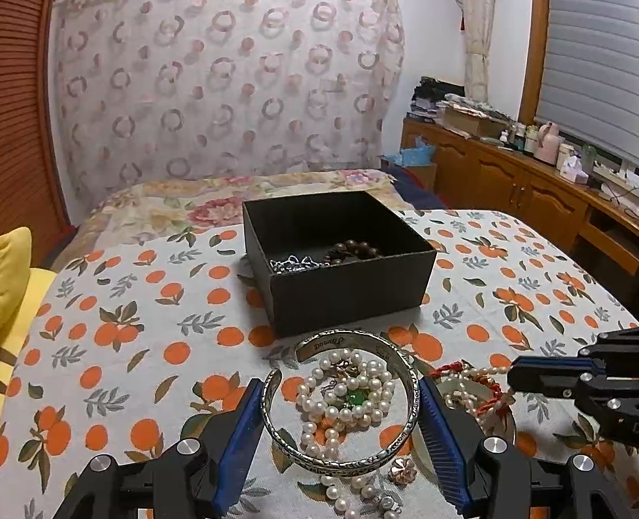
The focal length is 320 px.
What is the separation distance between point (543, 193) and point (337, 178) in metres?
0.980

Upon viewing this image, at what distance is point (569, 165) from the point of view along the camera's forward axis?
112.0 cm

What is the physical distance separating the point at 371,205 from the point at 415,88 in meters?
2.243

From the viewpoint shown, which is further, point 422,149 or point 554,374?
point 422,149

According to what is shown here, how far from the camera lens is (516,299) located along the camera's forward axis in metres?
0.277

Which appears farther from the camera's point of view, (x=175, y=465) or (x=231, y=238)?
(x=231, y=238)

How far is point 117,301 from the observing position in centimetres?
25.0

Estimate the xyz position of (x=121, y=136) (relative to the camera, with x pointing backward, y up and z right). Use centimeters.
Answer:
(-162.3, 82.0, -125.4)

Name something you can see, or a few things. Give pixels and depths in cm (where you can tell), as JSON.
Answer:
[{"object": "wooden sideboard", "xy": [522, 191], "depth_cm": 130.9}, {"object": "dark bead bracelet", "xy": [351, 251]}, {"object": "green stone", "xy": [358, 398], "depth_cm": 17.3}, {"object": "orange-print cloth", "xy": [136, 366], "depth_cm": 19.2}, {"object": "silver chain", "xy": [290, 264]}, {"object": "silver cuff bangle", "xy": [412, 391]}]

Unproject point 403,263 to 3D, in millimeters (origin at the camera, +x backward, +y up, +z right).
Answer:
(-223, -2, 60)

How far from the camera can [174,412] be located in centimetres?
16.5

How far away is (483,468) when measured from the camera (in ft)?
0.199

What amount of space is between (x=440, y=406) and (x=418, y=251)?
0.572 ft

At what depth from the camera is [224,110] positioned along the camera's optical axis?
1.798 meters

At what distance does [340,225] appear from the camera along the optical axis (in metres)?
0.331

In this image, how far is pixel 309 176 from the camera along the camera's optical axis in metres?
1.417

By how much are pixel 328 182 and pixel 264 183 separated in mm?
278
